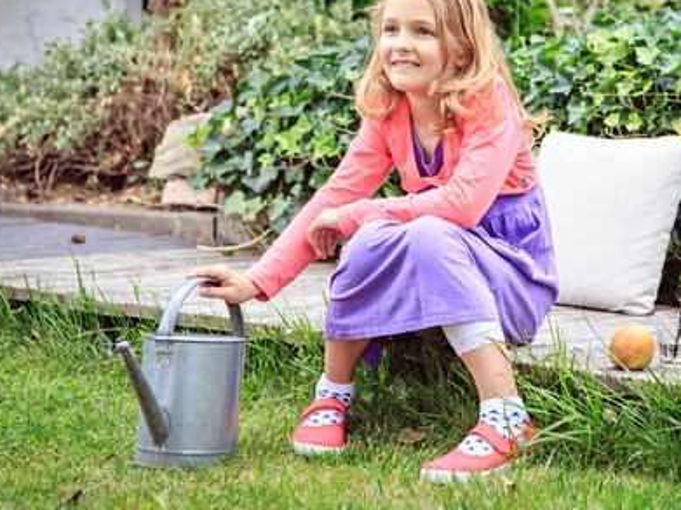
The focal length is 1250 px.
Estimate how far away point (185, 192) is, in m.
5.64
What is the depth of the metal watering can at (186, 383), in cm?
251.2
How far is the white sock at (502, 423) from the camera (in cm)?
253.7
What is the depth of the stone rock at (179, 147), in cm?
575.4
